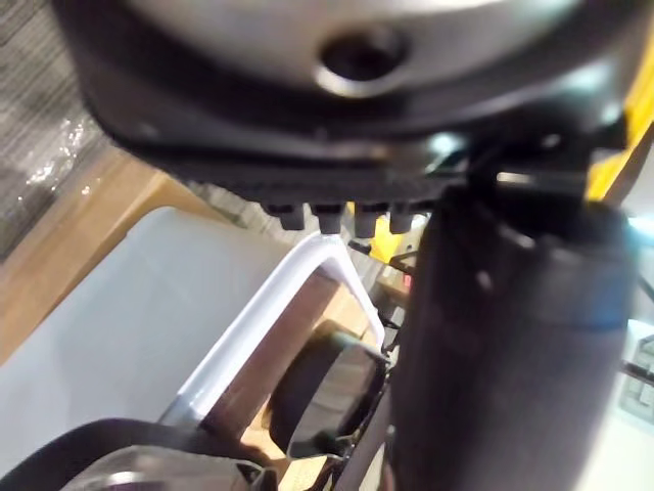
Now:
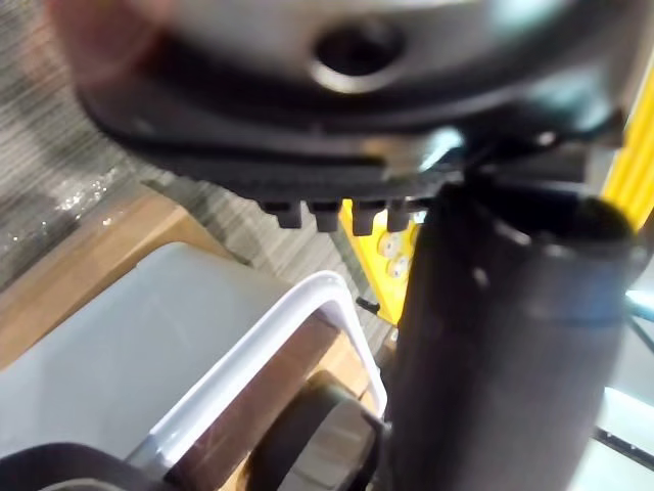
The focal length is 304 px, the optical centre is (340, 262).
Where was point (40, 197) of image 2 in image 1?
[9, 172]
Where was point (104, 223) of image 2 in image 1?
[83, 192]
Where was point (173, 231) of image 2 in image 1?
[158, 195]
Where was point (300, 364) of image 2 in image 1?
[306, 318]
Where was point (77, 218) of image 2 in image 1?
[52, 190]
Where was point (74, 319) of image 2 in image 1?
[76, 294]
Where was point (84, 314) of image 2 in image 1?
[85, 288]
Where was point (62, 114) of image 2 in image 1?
[14, 76]
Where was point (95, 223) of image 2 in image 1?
[74, 193]
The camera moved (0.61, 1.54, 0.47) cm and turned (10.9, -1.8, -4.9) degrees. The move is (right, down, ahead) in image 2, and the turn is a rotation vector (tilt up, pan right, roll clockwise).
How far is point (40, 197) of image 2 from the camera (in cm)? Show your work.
Same point in image 1: (9, 172)
Lens distortion: too large to triangulate
Depth ≈ 53.9 cm
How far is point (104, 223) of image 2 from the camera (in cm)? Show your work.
Same point in image 1: (83, 192)
Lens distortion: small
Without the rotation = (83, 192) rotated by (-10.9, 1.8, 4.9) degrees = (111, 232)
Shift in y = 232 - 223 = 9 px, too small to triangulate
Depth ≈ 51.8 cm
